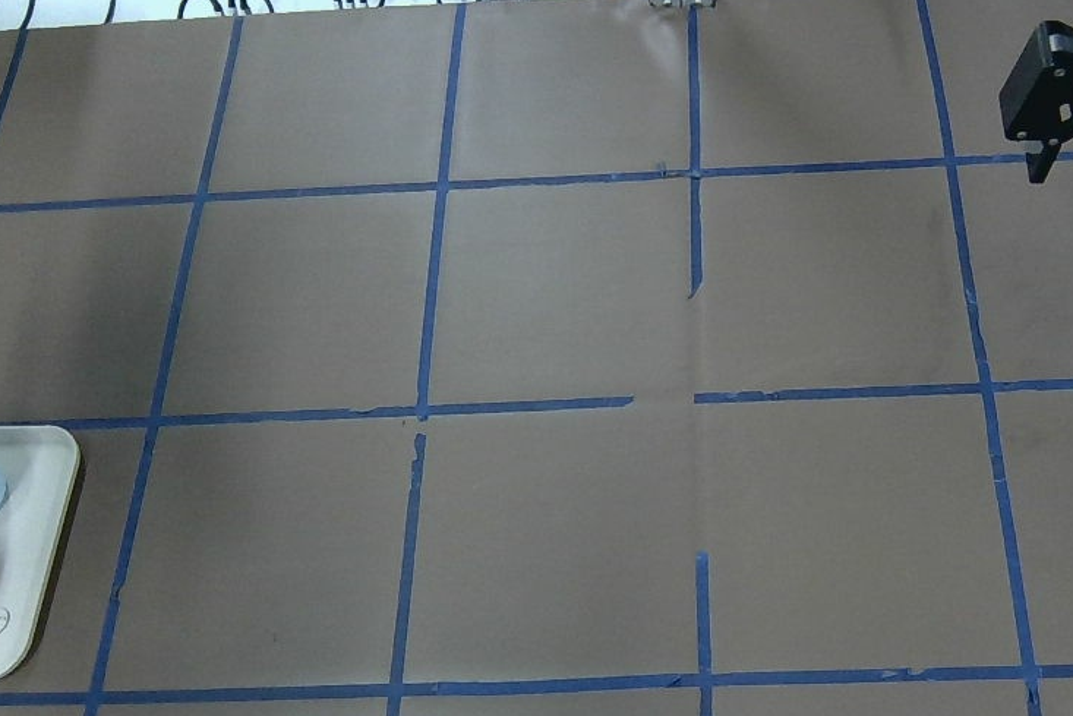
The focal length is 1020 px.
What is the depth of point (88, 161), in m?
1.035
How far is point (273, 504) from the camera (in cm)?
86.5
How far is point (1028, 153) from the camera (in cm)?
55.3
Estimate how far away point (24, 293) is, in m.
0.971
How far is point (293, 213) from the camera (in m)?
0.990
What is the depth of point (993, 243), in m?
0.935
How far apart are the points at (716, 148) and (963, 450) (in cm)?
37.7
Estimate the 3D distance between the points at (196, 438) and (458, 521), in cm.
25.3
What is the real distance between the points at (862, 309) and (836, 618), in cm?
27.9
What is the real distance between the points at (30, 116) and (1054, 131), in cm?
103.0
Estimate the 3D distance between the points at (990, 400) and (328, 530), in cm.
56.8
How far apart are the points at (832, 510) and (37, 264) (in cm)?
78.9
